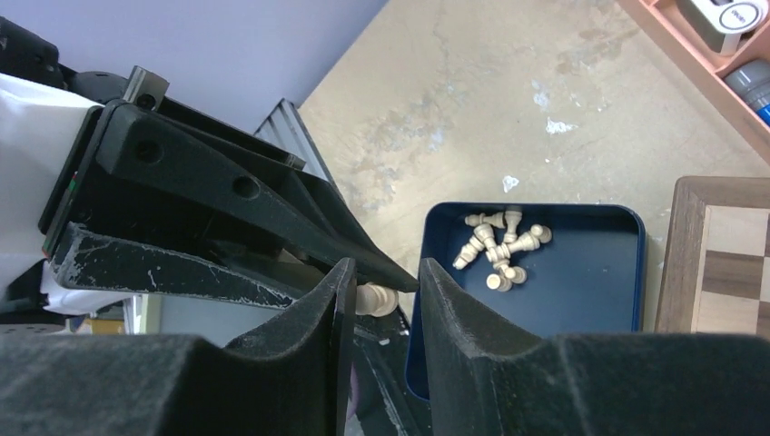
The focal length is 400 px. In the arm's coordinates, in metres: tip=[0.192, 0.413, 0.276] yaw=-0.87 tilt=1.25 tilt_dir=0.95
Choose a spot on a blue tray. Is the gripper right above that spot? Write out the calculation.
Blue tray: pixel (581, 292)
Spot straight below the gripper: (558, 304)
Gap right in the picture ≈ 0.020 m
Gap up in the picture ≈ 0.010 m
Picture right, in the arm's axes = (cos(yaw), sin(yaw)) = (cos(-0.87), sin(-0.87)) = (0.645, -0.764)
Picture up, in the arm's axes = (-sin(yaw), cos(yaw)) = (0.764, 0.645)
Move = gap right * picture right + gap up * picture up = 0.020 * (0.645, -0.764) + 0.010 * (0.764, 0.645) = (0.021, -0.009) m
Target = tip + move = (0.192, 0.413) + (0.021, -0.009) = (0.213, 0.404) m
Distance to move = sqrt(0.021^2 + (-0.009)^2) = 0.023 m
Lined up (within 0.02 m)? 0.023 >= 0.02, so no
